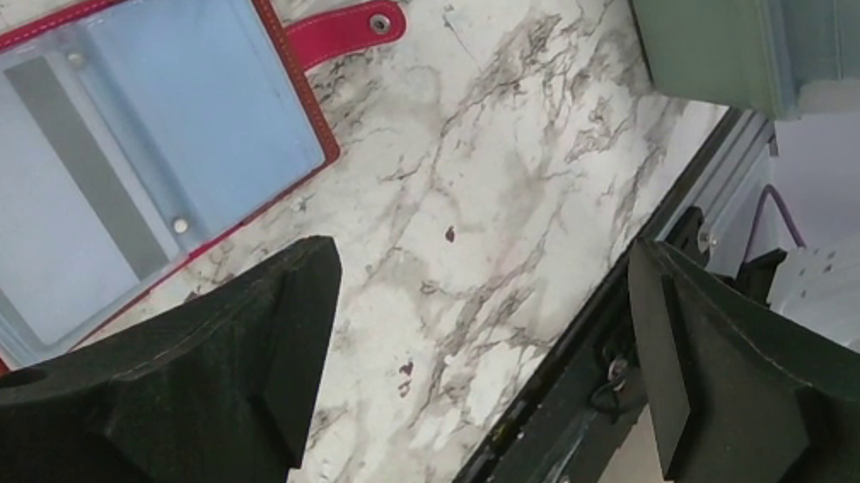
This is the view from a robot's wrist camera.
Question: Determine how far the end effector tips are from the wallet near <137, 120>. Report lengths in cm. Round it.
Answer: Approx. 17 cm.

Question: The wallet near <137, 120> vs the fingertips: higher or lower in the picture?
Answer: Higher.

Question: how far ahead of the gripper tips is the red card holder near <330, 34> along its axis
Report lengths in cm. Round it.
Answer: Approx. 16 cm.

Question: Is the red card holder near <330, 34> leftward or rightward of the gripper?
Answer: Left.

